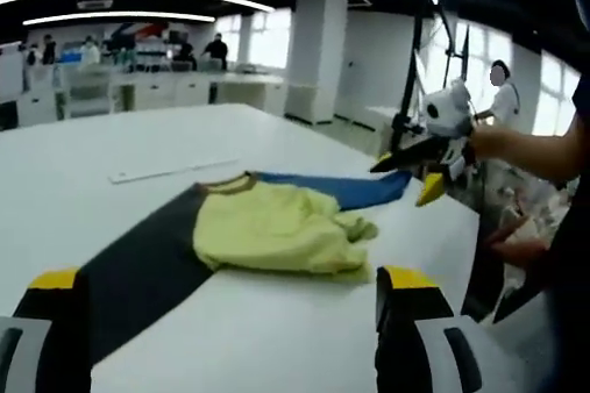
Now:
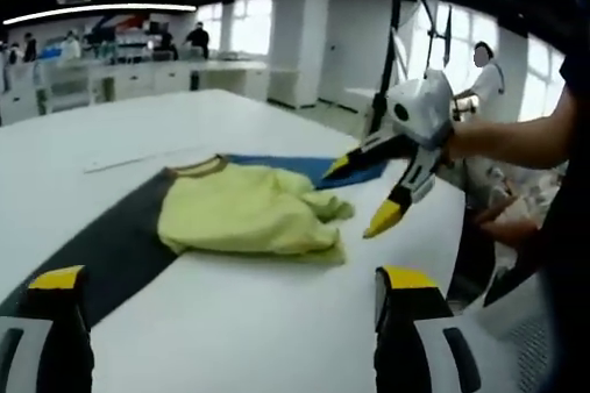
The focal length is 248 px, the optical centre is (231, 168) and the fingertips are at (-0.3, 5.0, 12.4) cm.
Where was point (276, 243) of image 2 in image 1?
[312, 262]
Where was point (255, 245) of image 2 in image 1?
[290, 264]
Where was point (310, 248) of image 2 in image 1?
[341, 267]
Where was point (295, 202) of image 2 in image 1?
[326, 223]
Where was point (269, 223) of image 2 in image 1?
[304, 242]
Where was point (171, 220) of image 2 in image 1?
[206, 236]
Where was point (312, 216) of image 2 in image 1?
[343, 237]
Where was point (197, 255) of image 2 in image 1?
[232, 272]
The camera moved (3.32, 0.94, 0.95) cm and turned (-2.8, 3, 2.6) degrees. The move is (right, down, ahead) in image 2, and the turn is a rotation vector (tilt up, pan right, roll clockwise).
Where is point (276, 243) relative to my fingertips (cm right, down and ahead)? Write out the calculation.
In image 1: (312, 262)
Lens distortion: too large to triangulate
Depth: about 26.7 cm
Right of the camera: about 5.1 cm
Down from the camera: about 8.5 cm
Offset = (right, down, depth) - fingertips = (5.1, 8.5, 26.7) - (-0.3, 5.0, 12.4) = (5.4, 3.5, 14.3) cm
Is that point where the fingertips would close? no
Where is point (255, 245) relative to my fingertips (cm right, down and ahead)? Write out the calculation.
In image 1: (290, 264)
Lens distortion: too large to triangulate
Depth: about 27.1 cm
Right of the camera: about 2.8 cm
Down from the camera: about 8.8 cm
Offset = (right, down, depth) - fingertips = (2.8, 8.8, 27.1) - (-0.3, 5.0, 12.4) = (3.1, 3.8, 14.7) cm
Is that point where the fingertips would close? no
